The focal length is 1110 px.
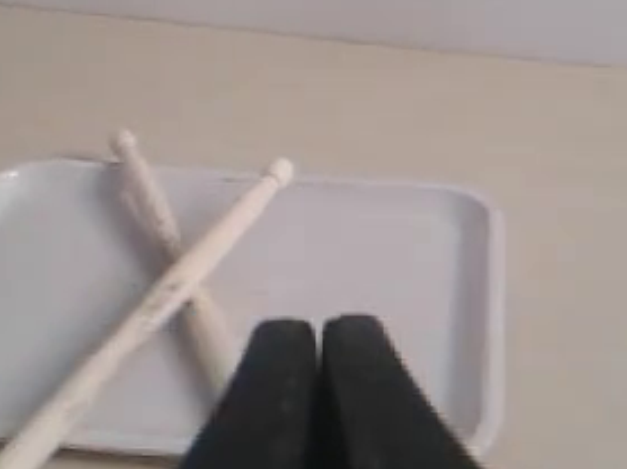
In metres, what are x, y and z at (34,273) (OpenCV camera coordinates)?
(-0.125, 0.017, 0.505)

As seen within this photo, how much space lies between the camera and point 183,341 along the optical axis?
0.459 meters

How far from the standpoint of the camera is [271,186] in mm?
507

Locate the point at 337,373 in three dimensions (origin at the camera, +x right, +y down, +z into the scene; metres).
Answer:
(0.002, 0.012, 0.104)

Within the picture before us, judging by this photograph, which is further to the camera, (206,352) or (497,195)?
(497,195)

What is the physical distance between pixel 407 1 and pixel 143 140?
0.651 feet

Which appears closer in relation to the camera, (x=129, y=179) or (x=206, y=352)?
(x=206, y=352)

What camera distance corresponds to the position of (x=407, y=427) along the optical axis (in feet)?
0.308

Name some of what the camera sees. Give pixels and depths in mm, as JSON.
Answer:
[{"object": "crossed drumsticks", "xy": [127, 325], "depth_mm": 432}]

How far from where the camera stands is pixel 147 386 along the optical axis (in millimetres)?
440

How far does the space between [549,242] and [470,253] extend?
0.128ft

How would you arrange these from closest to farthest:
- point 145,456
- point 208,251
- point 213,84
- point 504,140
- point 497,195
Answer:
point 145,456 < point 208,251 < point 497,195 < point 504,140 < point 213,84

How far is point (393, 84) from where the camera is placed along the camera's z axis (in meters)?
0.674

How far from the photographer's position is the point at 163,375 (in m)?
0.444

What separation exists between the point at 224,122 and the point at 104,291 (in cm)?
17.1

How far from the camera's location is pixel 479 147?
0.603 metres

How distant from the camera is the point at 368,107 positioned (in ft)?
2.124

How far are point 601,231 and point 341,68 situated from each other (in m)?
0.225
